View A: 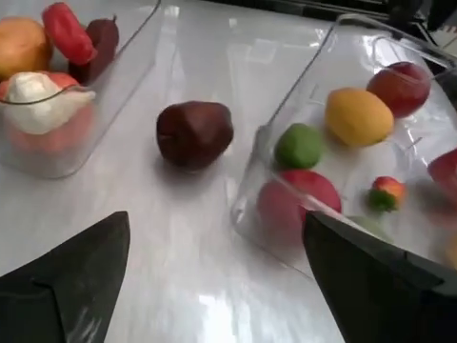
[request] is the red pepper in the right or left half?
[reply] left
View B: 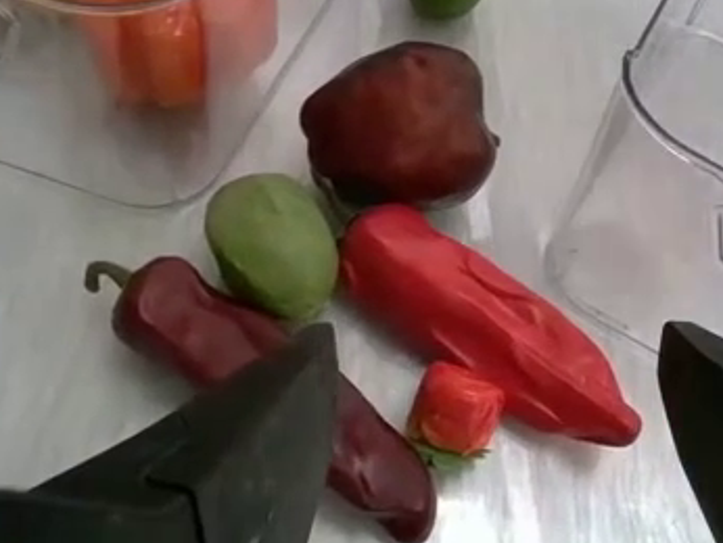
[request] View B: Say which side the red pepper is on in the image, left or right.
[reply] right
